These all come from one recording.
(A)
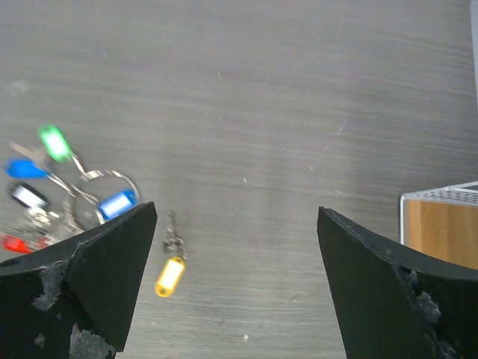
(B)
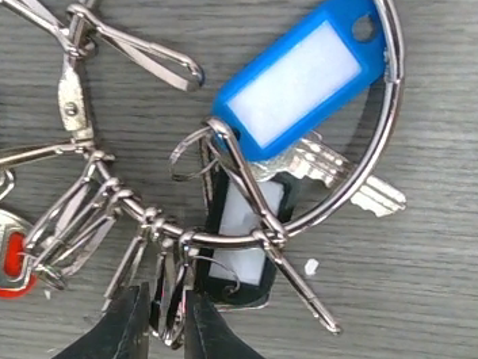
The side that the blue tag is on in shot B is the right.
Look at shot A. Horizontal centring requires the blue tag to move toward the right.
